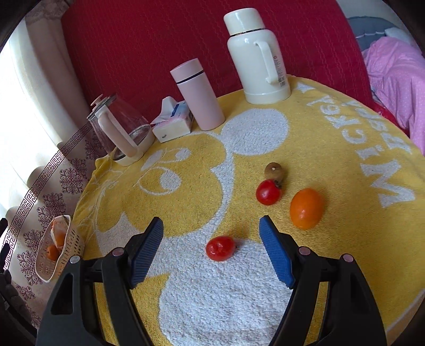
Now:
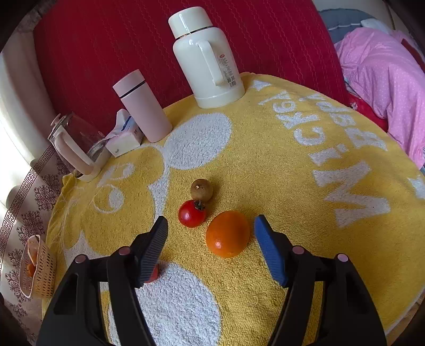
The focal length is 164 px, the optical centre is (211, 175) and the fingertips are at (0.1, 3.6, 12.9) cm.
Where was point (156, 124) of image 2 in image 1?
[211, 113]
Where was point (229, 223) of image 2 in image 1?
[310, 197]
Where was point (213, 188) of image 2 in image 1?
[284, 172]
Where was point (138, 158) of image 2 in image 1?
[193, 143]
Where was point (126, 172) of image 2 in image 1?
[181, 155]
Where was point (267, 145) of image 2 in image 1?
[322, 140]
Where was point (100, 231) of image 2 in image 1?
[150, 213]
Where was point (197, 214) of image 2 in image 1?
[275, 192]
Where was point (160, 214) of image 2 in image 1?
[228, 195]
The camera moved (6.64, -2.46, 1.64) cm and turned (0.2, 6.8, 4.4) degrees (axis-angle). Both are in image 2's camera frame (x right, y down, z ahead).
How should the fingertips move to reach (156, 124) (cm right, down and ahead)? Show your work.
In image 1: (211, 113)
Lens distortion: too large to triangulate
Depth ≈ 31.9 cm
Right of the camera ≈ -11.4 cm
Down from the camera ≈ -10.8 cm
Offset = (right, down, depth) − fingertips = (-11.4, -10.8, 31.9) − (0.1, 3.6, 12.9) = (-11.5, -14.4, 19.0) cm
Between the fingers? no
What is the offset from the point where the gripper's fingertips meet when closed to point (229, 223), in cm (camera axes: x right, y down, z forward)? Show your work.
In image 1: (310, 197)
Lens distortion: too large to triangulate
Depth ≈ 12.8 cm
Right of the camera = (x − centre x) × depth ÷ focal length = (229 − 211) × 12.8 ÷ 164 = 1.4 cm
Down from the camera = (y − centre y) × depth ÷ focal length = (223 − 175) × 12.8 ÷ 164 = 3.7 cm
Offset = (right, down, depth) − fingertips = (1.4, 3.7, 12.8) − (0.1, 3.6, 12.9) = (1.3, 0.1, -0.1) cm
Between the fingers? yes
